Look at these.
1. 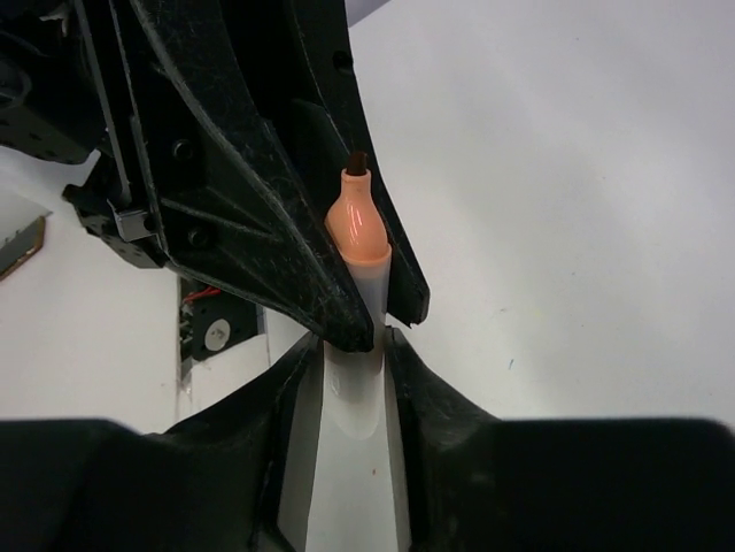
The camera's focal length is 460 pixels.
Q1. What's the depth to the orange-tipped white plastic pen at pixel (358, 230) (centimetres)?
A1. 11.9 cm

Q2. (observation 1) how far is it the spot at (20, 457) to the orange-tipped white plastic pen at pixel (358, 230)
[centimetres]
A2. 9.2 cm

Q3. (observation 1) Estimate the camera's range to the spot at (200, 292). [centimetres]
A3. 45.6 cm

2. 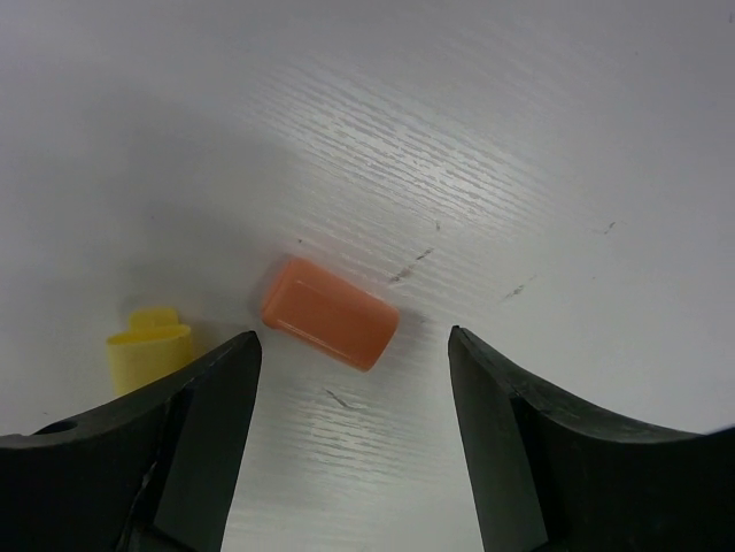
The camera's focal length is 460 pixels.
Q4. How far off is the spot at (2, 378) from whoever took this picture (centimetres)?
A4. 13.3 cm

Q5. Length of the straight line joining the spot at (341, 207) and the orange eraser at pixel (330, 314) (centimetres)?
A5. 3.4 cm

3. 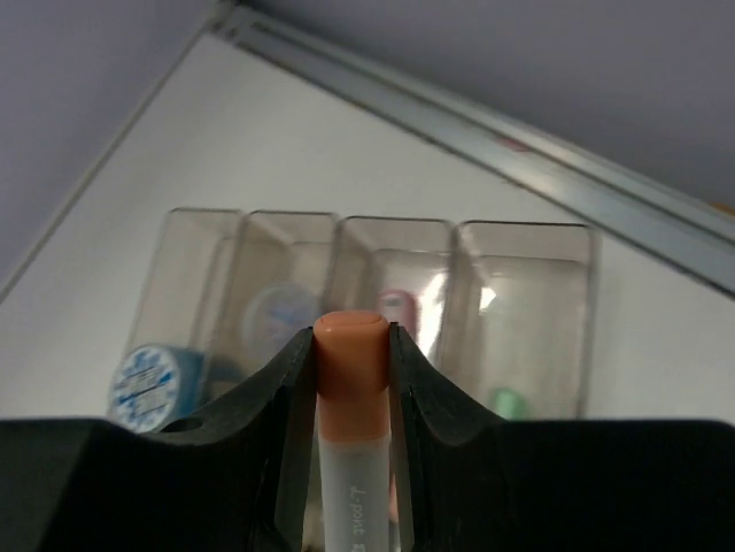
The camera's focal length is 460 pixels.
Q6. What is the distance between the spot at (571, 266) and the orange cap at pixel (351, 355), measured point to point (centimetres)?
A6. 21.3 cm

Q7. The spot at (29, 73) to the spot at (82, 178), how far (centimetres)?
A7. 11.4 cm

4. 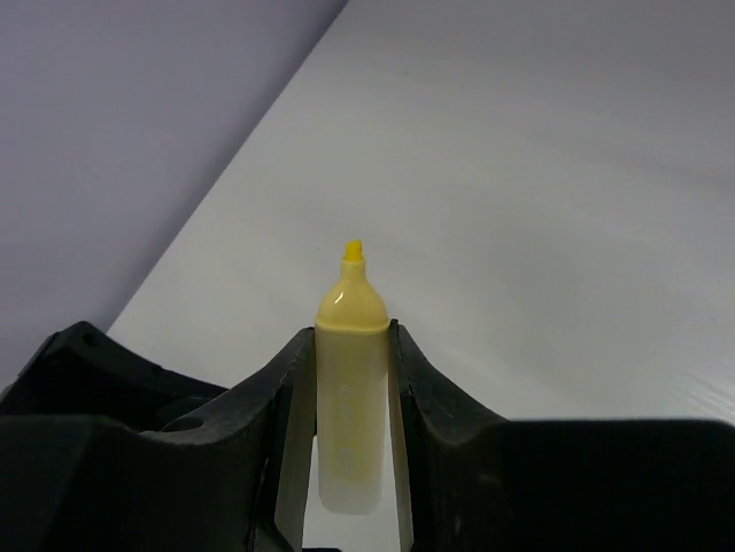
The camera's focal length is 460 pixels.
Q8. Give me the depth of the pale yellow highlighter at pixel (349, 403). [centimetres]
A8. 14.6 cm

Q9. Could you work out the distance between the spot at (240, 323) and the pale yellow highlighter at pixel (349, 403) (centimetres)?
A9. 35.8 cm

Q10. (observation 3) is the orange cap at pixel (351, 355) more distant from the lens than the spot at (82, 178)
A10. no

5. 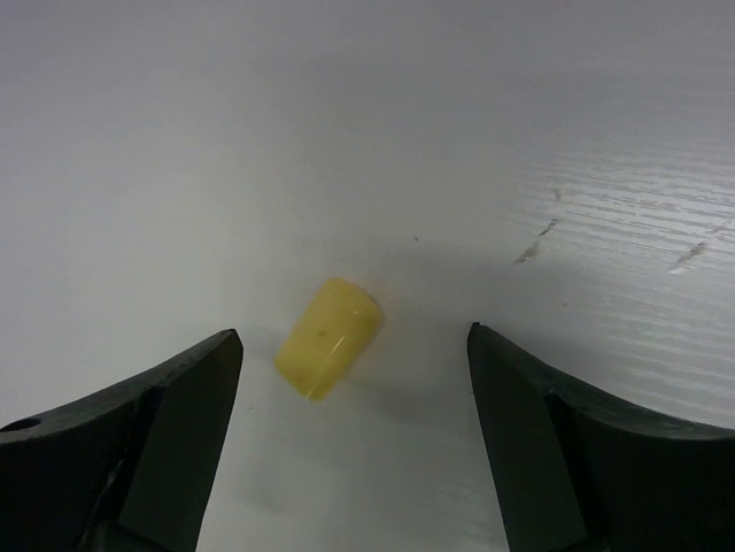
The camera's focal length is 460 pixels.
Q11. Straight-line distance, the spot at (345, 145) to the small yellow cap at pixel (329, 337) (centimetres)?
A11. 6.8 cm

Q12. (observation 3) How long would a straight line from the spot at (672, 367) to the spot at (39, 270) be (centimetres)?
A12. 59.4 cm

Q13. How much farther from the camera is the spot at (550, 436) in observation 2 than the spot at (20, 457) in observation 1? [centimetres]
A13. 3.3 cm

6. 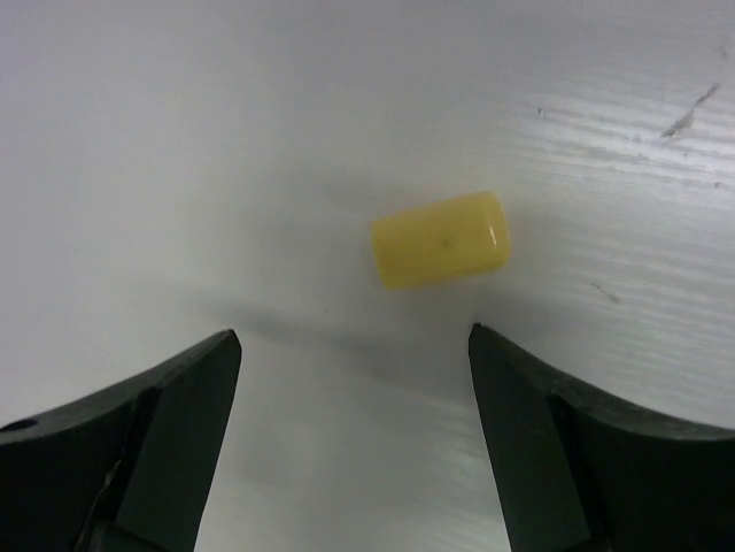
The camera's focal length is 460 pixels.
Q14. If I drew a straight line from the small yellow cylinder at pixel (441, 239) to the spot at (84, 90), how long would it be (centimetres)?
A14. 15.9 cm

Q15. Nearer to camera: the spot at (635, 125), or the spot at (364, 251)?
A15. the spot at (635, 125)

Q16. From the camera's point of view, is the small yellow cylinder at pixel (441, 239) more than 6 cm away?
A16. yes

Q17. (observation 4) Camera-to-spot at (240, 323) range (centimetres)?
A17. 47.9 cm

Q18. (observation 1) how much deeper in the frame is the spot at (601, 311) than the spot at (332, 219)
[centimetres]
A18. 14.5 cm

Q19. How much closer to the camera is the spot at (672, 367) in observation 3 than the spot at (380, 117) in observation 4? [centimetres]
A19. 24.9 cm

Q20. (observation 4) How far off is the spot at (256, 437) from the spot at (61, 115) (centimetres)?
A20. 56.0 cm

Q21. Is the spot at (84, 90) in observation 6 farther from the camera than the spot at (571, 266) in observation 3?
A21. no

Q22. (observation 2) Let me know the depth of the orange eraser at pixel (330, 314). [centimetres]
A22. 14.3 cm

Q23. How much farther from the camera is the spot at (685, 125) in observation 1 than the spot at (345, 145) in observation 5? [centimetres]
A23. 12.7 cm

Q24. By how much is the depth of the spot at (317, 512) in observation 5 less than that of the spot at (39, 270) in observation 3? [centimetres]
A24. 32.5 cm

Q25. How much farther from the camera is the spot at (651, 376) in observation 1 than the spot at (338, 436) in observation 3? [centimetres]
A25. 9.5 cm

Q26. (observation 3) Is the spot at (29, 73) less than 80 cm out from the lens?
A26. yes

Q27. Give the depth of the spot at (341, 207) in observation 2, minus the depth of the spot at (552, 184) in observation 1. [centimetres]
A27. -17.6 cm

